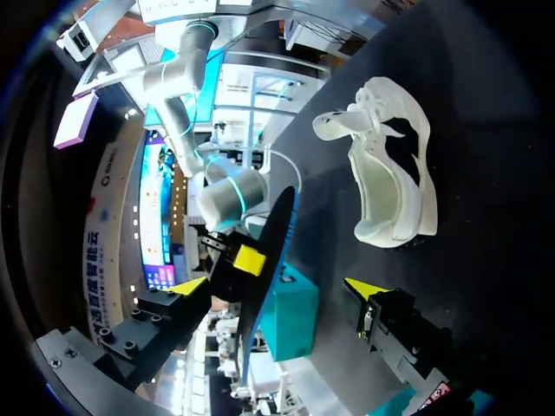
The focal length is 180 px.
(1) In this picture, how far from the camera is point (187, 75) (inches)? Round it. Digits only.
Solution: 13
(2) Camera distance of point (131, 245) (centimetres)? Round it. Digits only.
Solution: 473
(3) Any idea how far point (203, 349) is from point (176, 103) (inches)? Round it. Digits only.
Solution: 279
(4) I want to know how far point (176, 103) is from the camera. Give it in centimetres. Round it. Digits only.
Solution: 43
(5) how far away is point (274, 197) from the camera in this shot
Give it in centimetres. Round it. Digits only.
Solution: 103
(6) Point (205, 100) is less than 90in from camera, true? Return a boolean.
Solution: True
